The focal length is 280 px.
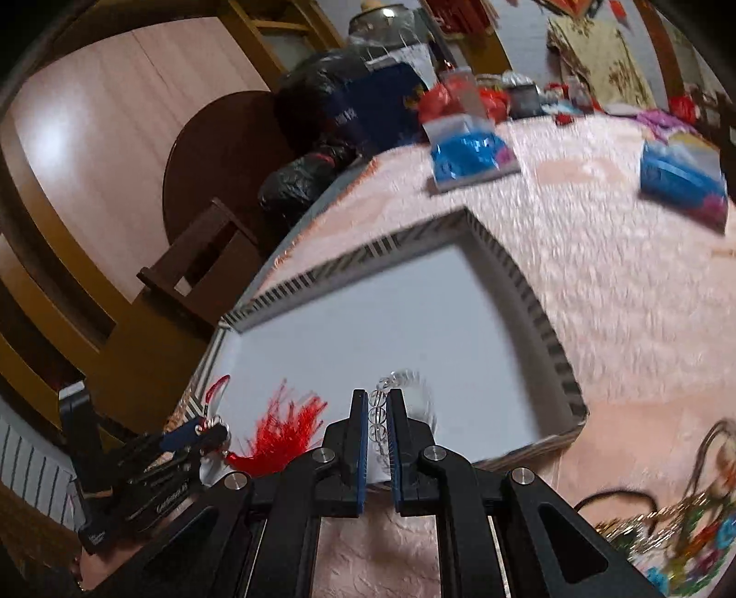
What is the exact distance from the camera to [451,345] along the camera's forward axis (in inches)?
7.95

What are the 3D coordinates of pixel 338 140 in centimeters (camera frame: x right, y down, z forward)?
(-13.4, -79.2, 101.3)

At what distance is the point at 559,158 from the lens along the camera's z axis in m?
0.310

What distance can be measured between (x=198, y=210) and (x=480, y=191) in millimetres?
969

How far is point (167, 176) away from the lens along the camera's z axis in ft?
2.377

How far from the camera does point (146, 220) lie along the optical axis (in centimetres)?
70.2

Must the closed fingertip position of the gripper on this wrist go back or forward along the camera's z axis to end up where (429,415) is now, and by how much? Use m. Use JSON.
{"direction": "forward", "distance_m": 0.043}

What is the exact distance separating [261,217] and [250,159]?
0.354 m

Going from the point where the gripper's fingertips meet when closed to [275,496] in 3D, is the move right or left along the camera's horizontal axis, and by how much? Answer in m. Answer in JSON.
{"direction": "left", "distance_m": 0.027}

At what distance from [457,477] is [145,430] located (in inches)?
31.93

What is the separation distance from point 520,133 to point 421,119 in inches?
10.20

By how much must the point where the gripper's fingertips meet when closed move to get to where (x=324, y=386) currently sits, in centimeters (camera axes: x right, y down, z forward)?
(-3.9, 1.4, 10.3)

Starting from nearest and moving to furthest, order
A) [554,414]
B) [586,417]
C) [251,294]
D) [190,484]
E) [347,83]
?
[586,417] → [554,414] → [190,484] → [251,294] → [347,83]

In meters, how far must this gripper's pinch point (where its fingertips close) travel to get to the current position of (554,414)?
0.108

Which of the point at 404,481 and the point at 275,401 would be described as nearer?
the point at 404,481

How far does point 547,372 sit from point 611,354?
0.051 metres

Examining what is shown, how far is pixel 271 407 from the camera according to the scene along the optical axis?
24.4 centimetres

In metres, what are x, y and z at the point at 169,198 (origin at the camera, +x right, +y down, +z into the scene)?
(-0.719, -0.456, 0.748)

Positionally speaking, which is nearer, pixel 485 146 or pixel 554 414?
pixel 554 414

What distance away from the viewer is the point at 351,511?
2.71 inches

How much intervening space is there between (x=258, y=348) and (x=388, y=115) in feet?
2.339

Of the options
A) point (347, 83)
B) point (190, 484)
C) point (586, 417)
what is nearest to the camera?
point (586, 417)

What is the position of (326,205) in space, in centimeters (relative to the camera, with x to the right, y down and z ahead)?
(-9.6, -26.8, 58.3)

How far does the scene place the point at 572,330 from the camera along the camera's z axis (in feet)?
0.525

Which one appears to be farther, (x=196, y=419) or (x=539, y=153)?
(x=539, y=153)

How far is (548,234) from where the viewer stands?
0.229 m

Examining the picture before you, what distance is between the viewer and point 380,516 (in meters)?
0.143
